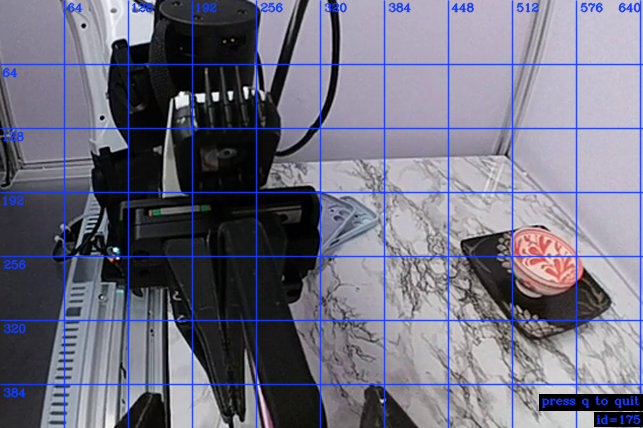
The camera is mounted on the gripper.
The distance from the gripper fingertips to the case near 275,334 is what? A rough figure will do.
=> My estimate: 19mm.
